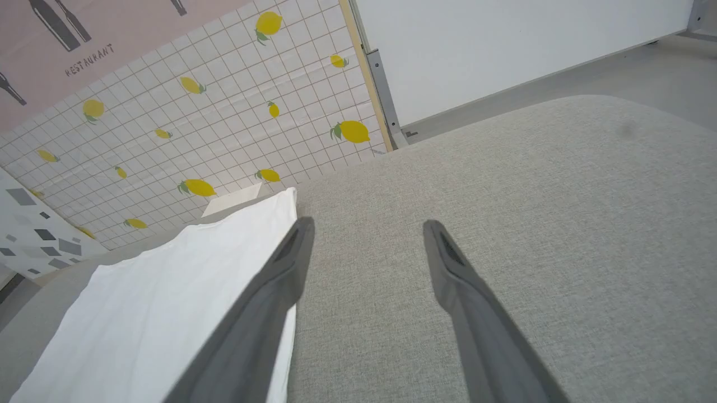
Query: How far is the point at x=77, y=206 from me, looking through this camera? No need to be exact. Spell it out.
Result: one hundred centimetres
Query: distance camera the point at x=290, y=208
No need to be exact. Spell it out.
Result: thirty-two centimetres
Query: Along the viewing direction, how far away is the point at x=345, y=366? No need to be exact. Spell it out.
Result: nineteen centimetres
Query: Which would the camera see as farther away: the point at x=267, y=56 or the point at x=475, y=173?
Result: the point at x=267, y=56
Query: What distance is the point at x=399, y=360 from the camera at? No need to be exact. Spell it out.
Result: eighteen centimetres
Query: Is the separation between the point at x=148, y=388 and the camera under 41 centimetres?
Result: yes
